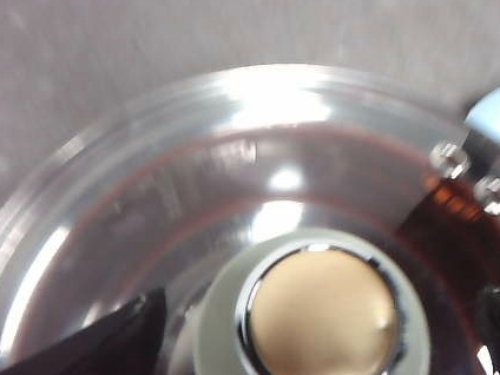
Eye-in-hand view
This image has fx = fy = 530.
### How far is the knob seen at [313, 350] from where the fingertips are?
1.4 cm away.

